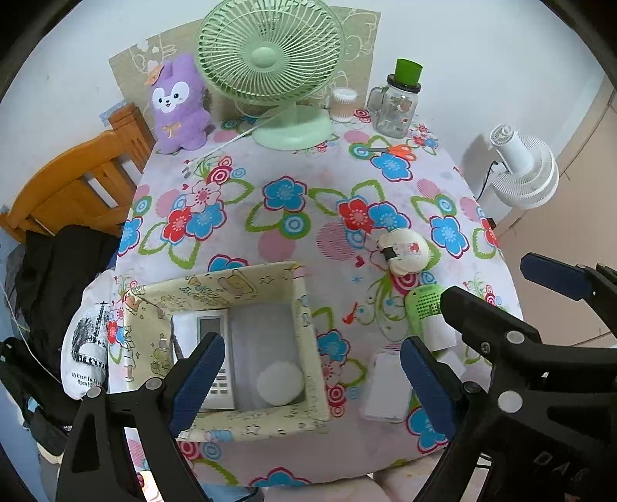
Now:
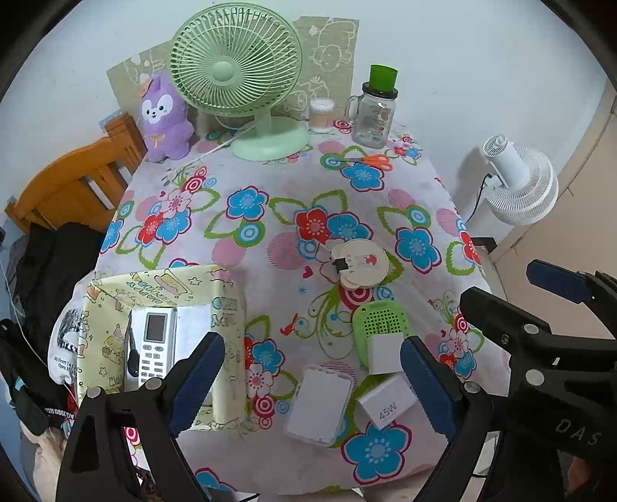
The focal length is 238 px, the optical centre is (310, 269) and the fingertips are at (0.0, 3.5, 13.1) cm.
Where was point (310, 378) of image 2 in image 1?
[381, 361]
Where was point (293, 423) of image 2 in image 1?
[371, 406]
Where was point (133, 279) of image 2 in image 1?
[189, 284]
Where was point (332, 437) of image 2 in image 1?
[404, 413]
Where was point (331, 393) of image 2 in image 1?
[397, 373]
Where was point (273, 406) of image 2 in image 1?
[344, 394]
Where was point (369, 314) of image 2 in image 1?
[419, 297]
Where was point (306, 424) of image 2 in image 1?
[382, 404]
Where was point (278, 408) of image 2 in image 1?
[349, 395]
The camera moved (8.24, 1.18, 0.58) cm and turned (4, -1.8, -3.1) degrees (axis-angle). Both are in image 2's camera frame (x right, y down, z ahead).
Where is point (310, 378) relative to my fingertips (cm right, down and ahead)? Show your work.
Match in image 1: (381, 361)
Lens distortion: too large to triangulate
Depth ≈ 23.0 cm
Right of the camera ≈ 0.0 cm
Down from the camera ≈ 11.3 cm
Offset = (right, down, depth) - fingertips = (0.0, 11.3, 23.0) - (0.0, 3.5, 13.1) = (0.0, 7.8, 9.9) cm
Is that point where the fingertips would close? no
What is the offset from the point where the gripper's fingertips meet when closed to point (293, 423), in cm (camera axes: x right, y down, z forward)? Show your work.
Match in image 1: (371, 406)
Lens distortion: too large to triangulate
Depth ≈ 20.6 cm
Right of the camera ≈ -1.7 cm
Down from the camera ≈ 15.7 cm
Offset = (right, down, depth) - fingertips = (-1.7, 15.7, 20.6) - (0.0, 3.5, 13.1) = (-1.7, 12.2, 7.5) cm
Is that point where the fingertips would close? no
